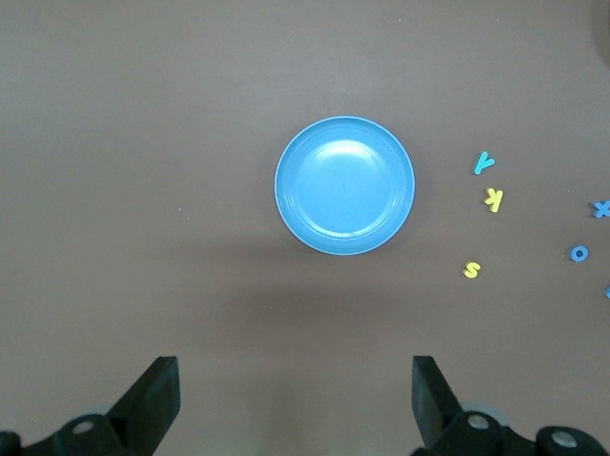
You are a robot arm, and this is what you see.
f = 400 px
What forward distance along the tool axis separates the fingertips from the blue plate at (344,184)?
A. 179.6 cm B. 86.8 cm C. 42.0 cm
C.
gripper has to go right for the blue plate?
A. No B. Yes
B.
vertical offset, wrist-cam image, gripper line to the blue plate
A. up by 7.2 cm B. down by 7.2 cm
A.
